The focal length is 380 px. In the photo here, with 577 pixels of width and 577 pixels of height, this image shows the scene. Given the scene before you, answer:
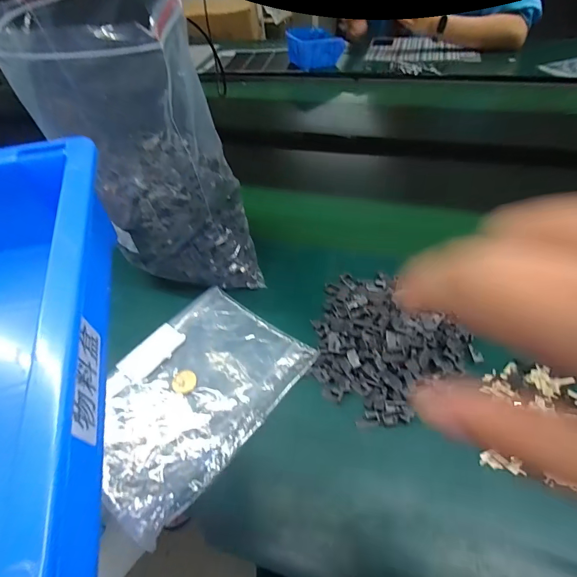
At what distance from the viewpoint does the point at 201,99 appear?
0.37 metres

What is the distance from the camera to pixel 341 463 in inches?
12.94

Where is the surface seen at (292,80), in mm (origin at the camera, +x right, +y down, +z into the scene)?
(10, -549, 990)

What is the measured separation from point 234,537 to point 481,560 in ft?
0.62

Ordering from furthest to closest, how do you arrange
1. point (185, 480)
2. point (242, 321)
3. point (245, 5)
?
point (245, 5) > point (242, 321) > point (185, 480)

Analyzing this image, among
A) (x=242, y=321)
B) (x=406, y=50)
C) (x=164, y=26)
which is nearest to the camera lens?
(x=164, y=26)

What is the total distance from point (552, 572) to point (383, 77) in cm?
99.1

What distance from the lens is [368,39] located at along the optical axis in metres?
1.21

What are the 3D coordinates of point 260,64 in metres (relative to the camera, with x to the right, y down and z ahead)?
(-0.080, -0.639, 1.069)

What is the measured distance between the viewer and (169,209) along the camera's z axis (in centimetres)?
38.0

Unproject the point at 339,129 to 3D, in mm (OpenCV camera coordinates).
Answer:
(135, -425, 1001)

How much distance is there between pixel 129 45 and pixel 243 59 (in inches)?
37.83

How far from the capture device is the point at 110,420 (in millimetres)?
373

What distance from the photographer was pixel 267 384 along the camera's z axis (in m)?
0.38

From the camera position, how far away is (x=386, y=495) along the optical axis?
311 millimetres

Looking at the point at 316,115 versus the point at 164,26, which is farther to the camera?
the point at 316,115

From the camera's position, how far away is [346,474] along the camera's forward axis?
0.32m

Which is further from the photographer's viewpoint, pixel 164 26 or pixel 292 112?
pixel 292 112

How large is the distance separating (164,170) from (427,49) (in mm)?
1026

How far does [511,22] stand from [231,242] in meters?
1.02

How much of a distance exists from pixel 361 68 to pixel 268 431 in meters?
1.01

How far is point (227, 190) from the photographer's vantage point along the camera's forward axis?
435mm

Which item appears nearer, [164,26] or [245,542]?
[164,26]
